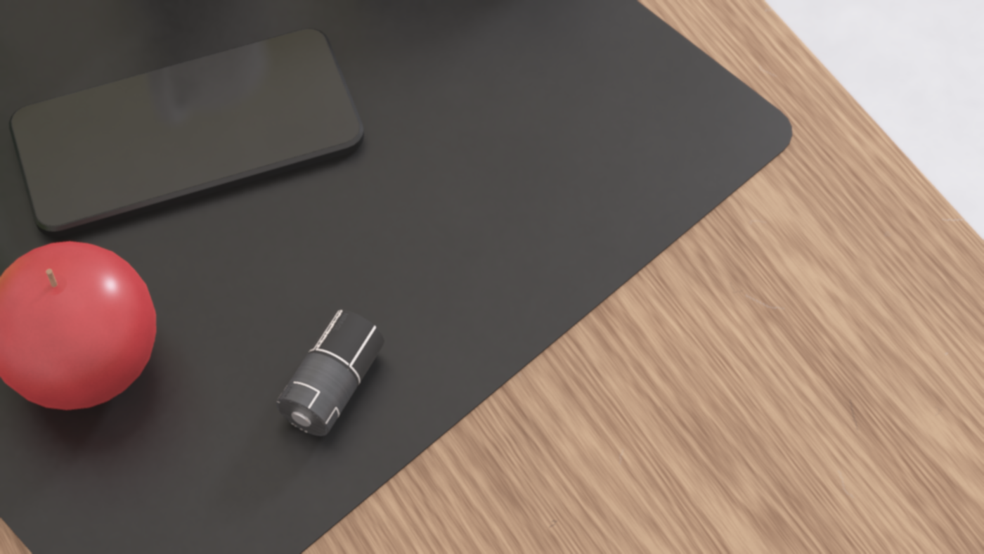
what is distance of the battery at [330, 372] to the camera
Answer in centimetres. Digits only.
78.9

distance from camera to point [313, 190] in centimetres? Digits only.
87.0

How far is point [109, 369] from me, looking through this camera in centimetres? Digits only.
77.1

